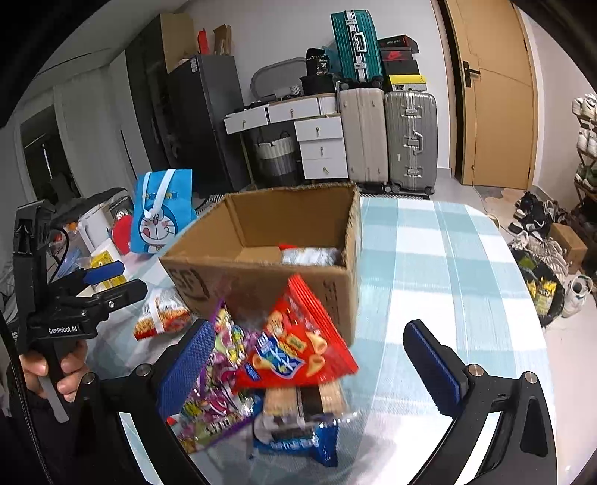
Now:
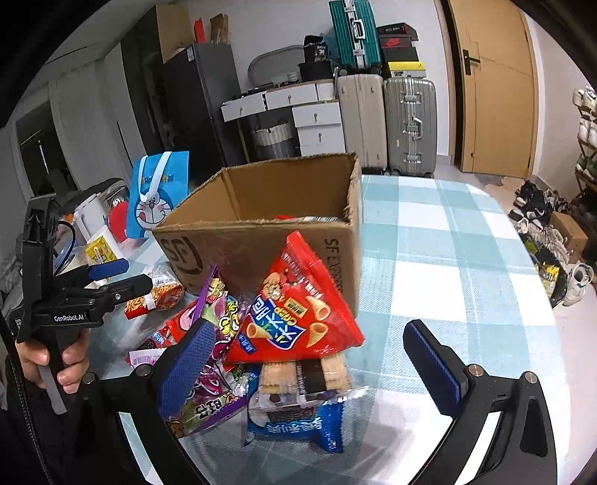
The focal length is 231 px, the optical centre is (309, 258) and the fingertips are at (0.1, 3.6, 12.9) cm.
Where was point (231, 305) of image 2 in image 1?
[237, 335]
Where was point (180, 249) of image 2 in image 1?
[187, 279]
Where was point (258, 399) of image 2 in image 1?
[262, 420]
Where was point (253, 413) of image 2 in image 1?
[258, 432]
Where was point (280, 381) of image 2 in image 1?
[282, 405]
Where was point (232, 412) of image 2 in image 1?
[238, 430]
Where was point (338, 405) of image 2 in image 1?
[333, 426]
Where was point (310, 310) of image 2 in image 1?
[309, 345]
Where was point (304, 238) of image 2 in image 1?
[304, 281]
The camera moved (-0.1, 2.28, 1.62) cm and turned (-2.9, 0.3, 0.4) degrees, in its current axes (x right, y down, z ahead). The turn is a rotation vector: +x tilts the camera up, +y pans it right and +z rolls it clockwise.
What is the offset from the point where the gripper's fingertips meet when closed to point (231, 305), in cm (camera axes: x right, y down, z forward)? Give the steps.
Same point in image 1: (237, 335)
Lens distortion: too large to triangulate
Depth by eye ≈ 19.7 cm
Right of the camera ≈ -7.1 cm
Down from the camera ≈ 4.3 cm
Offset = (right, down, depth) - fingertips = (-7.1, 4.3, 19.7) - (0.1, 3.6, 12.9) = (-7.2, 0.7, 6.8) cm
Between the fingers? no
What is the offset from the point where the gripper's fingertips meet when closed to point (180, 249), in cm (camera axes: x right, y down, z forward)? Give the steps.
Same point in image 1: (187, 279)
Lens distortion: too large to triangulate
Depth by eye ≈ 22.7 cm
Right of the camera ≈ -14.4 cm
Down from the camera ≈ -1.0 cm
Offset = (right, down, depth) - fingertips = (-14.4, -1.0, 22.7) - (0.1, 3.6, 12.9) = (-14.5, -4.6, 9.8) cm
Between the fingers? no
